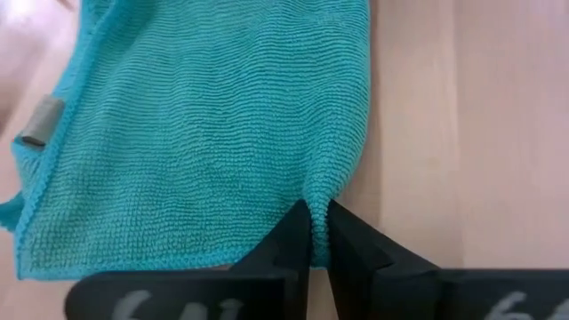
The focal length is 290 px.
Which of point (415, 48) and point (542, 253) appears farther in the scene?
point (415, 48)

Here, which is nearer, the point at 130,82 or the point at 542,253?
the point at 542,253

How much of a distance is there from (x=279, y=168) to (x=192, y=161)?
0.115 feet

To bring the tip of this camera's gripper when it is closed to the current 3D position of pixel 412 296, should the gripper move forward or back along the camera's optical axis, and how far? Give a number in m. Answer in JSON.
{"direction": "back", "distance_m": 0.068}

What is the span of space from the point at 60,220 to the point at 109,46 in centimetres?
8.4

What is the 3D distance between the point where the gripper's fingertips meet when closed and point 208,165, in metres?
0.045

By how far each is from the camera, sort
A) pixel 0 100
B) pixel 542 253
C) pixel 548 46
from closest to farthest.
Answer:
pixel 542 253
pixel 548 46
pixel 0 100

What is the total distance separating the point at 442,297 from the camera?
1.39 inches

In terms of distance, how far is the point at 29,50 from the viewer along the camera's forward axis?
0.164 m

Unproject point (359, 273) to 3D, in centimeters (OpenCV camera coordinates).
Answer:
(1.6, 2.4, 6.4)

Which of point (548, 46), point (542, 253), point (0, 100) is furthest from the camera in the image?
point (0, 100)

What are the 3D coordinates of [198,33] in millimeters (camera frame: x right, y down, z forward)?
(-43, -64, 140)

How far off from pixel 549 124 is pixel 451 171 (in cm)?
4.5

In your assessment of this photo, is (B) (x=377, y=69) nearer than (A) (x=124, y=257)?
No

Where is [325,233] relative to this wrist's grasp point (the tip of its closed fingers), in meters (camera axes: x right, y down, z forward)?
(0.002, 0.003, -0.017)

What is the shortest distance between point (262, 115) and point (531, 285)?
0.320 ft

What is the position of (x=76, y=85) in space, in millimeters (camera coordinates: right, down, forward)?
(-95, -35, 129)

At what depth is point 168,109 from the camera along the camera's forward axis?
0.411 feet

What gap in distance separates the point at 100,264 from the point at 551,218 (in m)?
0.162

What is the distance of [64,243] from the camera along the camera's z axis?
10.7 cm

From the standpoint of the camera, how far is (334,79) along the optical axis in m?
0.116

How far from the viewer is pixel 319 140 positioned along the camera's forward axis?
0.108m

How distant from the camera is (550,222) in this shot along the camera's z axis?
101 mm

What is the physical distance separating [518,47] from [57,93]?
209 mm

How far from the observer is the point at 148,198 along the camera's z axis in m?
0.111

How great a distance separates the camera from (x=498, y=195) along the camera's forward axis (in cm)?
10.6

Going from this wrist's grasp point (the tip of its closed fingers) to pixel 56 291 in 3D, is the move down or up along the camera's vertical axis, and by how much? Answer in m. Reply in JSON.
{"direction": "down", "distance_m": 0.032}
